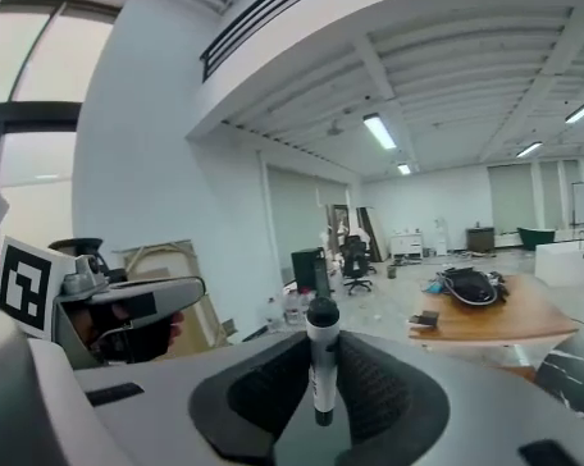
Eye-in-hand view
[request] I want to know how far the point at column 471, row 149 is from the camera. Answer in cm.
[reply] approx. 328 centimetres
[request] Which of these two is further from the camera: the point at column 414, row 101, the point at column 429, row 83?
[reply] the point at column 414, row 101
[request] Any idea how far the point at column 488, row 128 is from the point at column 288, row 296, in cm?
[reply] approx. 485 centimetres
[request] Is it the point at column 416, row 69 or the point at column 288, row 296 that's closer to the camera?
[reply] the point at column 416, row 69
